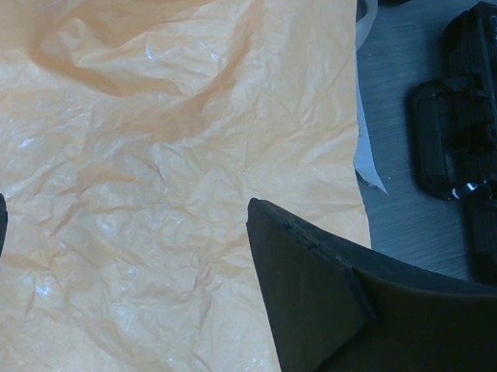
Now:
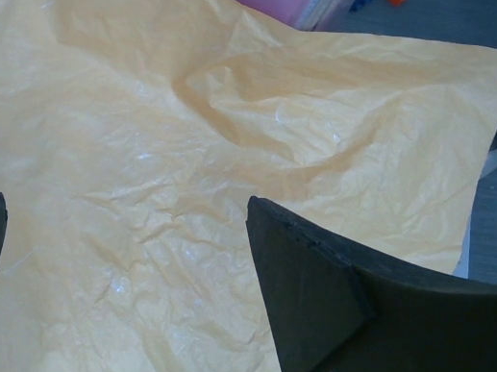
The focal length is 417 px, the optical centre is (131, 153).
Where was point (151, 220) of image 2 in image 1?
[56, 207]
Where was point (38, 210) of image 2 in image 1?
out of view
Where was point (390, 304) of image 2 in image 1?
on the gripper
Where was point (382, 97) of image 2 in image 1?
[245, 0]
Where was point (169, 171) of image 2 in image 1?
[59, 149]
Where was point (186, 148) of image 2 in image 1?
[68, 118]
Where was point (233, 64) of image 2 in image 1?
[81, 14]
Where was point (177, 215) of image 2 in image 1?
[82, 192]
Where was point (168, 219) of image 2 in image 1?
[74, 199]
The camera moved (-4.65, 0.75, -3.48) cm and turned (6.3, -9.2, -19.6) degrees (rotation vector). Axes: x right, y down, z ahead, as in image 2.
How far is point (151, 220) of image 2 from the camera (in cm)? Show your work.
Same point in image 1: (56, 207)
Lens distortion: small
With the camera's turn undone = (56, 207) rotated by (-6.3, 9.2, 19.6) degrees = (100, 235)
Disparity in x = 100 - 151 = -51 px
Pixels from centre = 100 - 131 = -31 px
Depth = (focal length * move right - pixels from centre * move ahead) / disparity = (417 * (-4.65) - (-31) * (-3.48)) / (-51) = (-1939.05 - 107.88) / (-51) = -2046.93 / (-51) = 40.1 cm
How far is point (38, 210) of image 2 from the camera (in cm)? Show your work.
Same point in image 1: out of view, so can't triangulate
Depth: about 39.2 cm
